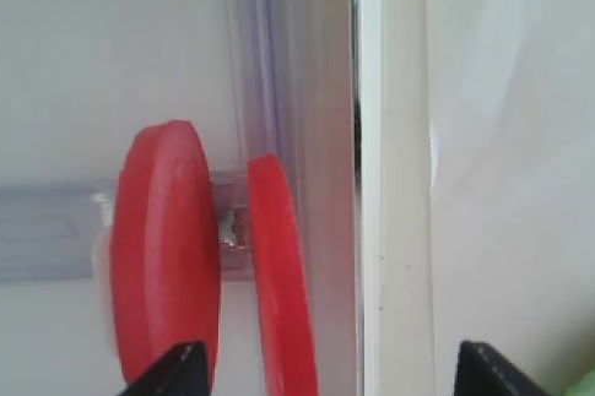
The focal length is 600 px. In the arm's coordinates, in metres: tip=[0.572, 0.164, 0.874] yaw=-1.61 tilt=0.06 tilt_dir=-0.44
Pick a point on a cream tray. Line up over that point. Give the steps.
Cream tray: pixel (393, 267)
Where the gripper would land: (320, 227)
Gap right in the picture ≈ 0.026 m
Gap up in the picture ≈ -0.015 m
Picture right, in the arm's axes = (cos(yaw), sin(yaw)) = (cos(-1.61), sin(-1.61)) = (-0.039, -0.999)
Picture up, in the arm's axes = (-sin(yaw), cos(yaw)) = (0.999, -0.039)
Move = gap right · picture right + gap up · picture up = 0.026 · (-0.039, -0.999) + (-0.015) · (0.999, -0.039) = (-0.016, -0.025) m
New position = tip + move = (0.572, 0.164) + (-0.016, -0.025) = (0.556, 0.139) m
Distance to move = √((-0.016)² + (-0.025)²) = 0.030 m
Lined up before moving (within 0.02 m)? 0.030 ≥ 0.02, so no
